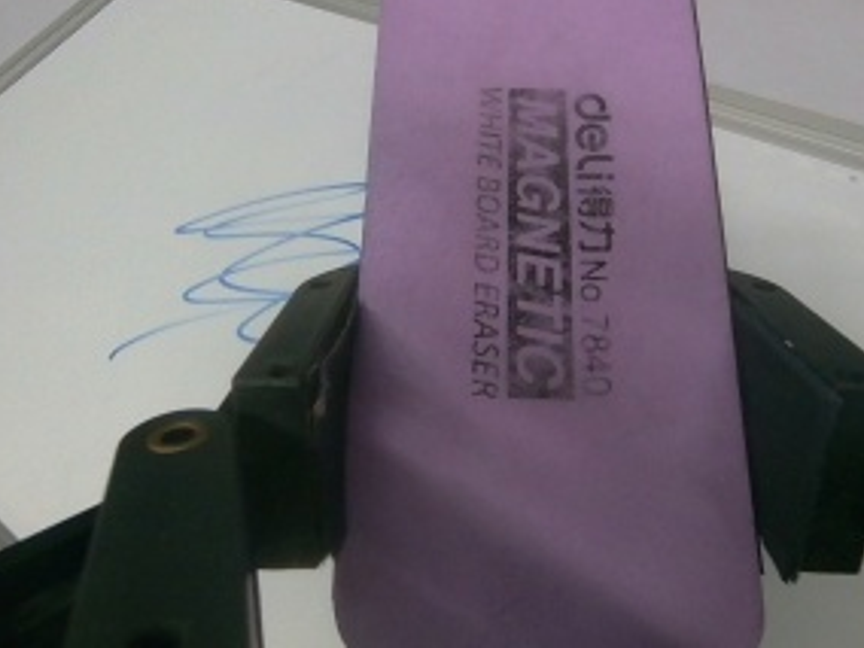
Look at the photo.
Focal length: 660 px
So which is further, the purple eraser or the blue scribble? the blue scribble
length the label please about 1.7 inches
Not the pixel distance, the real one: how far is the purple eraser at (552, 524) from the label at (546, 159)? about 1.9 inches
